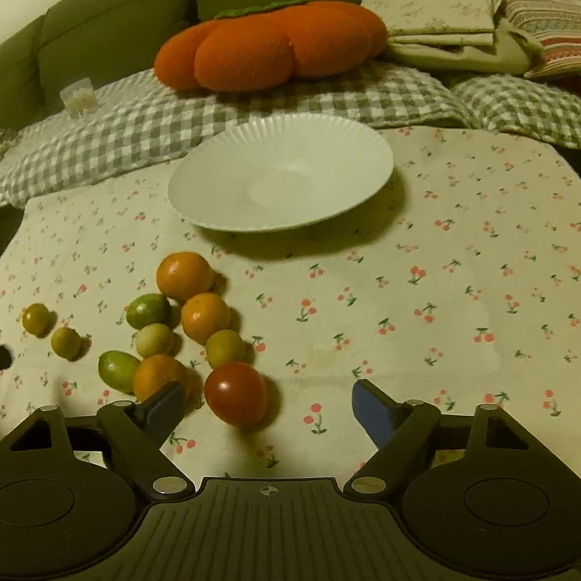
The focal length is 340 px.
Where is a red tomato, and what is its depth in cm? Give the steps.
Pixel: (236, 393)
Edge pixels: (211, 373), (264, 416)
Apparent size = sqrt((264 - 211)^2 + (416 - 373)^2) = 68 px
Actual size ≈ 3.8 cm
Distance = focal length * actual size / apparent size = 340 * 3.8 / 68 = 19.0 cm
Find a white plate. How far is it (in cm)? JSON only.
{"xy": [224, 173], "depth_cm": 33.3}
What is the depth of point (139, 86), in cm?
60.5
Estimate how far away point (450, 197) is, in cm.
27.7
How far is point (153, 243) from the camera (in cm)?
31.0
